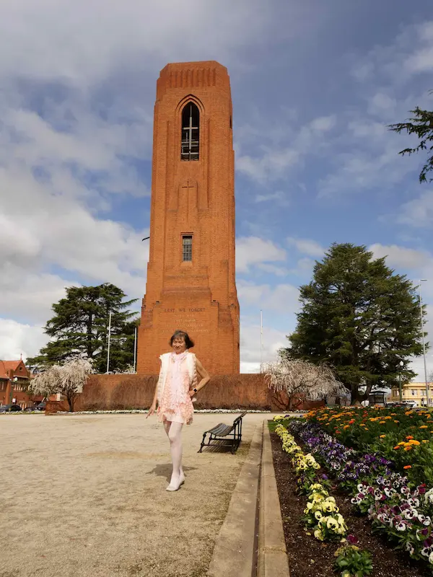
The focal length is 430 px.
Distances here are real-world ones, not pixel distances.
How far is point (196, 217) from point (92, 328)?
23.6 metres

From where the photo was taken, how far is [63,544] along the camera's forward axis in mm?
3428

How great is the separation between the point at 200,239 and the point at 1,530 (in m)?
31.5

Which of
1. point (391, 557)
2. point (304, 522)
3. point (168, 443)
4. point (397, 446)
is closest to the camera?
point (391, 557)

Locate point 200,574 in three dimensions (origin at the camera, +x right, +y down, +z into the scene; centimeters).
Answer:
(-11, 194, 294)

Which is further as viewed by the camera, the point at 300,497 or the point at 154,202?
the point at 154,202

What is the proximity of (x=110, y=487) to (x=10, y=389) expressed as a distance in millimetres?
74840

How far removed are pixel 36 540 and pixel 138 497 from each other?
4.98ft

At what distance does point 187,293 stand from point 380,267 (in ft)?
72.7

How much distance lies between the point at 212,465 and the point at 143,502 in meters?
2.72

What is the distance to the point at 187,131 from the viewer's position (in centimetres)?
3788

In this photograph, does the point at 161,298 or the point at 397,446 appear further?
the point at 161,298

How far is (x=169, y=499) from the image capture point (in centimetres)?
482

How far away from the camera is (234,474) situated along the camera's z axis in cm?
649

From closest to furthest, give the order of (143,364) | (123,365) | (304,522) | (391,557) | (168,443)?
1. (391,557)
2. (304,522)
3. (168,443)
4. (143,364)
5. (123,365)

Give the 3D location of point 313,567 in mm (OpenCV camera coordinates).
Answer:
(673, 1933, 3002)

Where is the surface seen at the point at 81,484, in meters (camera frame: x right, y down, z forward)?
(-1.71, 2.49, 5.51)

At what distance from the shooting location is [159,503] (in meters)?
4.62

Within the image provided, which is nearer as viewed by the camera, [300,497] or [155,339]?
[300,497]

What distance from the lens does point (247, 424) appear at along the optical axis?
17.1m

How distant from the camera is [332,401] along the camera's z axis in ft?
138

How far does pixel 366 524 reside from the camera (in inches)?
151

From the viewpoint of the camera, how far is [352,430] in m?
6.64
